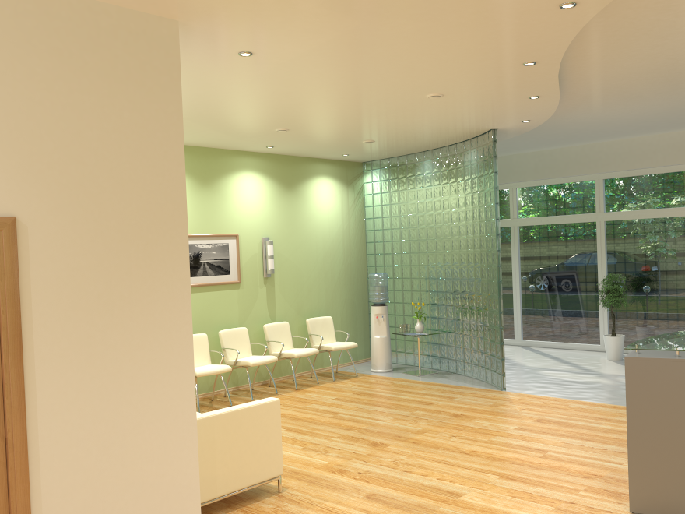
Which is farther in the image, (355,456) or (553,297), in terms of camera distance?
(553,297)

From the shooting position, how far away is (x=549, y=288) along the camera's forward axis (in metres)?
12.2

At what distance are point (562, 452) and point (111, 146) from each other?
15.0 feet

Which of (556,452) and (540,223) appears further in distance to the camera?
(540,223)

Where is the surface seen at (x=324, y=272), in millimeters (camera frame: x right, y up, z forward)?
(-287, -241, 10932)

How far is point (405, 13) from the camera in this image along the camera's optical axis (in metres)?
4.34

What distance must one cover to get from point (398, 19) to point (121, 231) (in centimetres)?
219

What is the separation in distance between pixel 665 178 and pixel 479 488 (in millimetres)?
7429

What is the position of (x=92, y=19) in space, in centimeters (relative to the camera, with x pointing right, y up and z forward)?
(-141, 133, 395)

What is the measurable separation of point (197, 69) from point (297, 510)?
345 centimetres

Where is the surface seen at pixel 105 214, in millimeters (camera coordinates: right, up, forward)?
(-1347, 241, 3974)

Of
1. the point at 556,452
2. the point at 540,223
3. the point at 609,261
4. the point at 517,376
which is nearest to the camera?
the point at 556,452

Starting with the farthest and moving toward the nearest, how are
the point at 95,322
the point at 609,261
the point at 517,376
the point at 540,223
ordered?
the point at 540,223 > the point at 609,261 > the point at 517,376 > the point at 95,322

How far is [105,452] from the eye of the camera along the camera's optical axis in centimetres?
394

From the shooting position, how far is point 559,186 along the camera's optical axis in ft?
39.4

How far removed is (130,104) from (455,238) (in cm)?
658

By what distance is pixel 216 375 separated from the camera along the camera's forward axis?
29.2 feet

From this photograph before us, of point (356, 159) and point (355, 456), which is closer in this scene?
point (355, 456)

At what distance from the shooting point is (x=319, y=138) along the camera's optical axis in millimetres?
8989

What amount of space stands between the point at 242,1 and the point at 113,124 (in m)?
1.03

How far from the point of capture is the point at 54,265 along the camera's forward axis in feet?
12.3

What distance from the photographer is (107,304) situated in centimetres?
397

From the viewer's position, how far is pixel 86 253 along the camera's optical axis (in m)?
3.89
